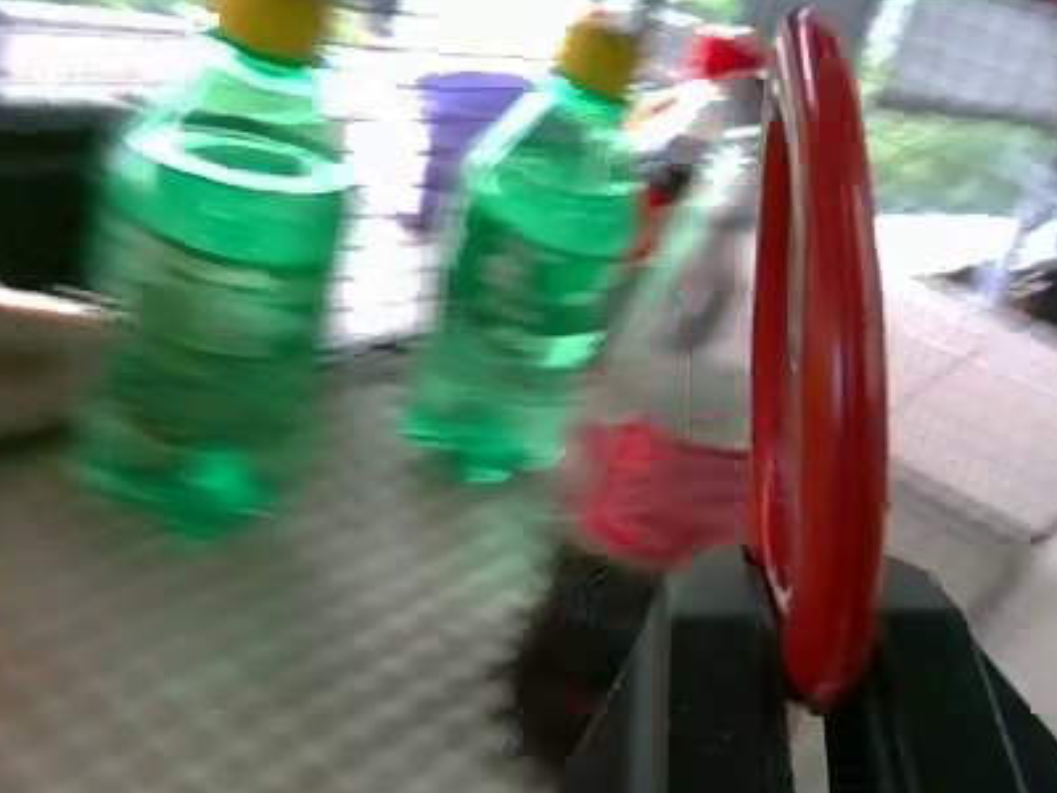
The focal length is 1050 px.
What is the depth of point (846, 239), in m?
0.07
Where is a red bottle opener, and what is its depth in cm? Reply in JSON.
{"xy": [817, 374], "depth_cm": 6.6}
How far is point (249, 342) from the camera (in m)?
0.28
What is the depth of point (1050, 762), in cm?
6.8
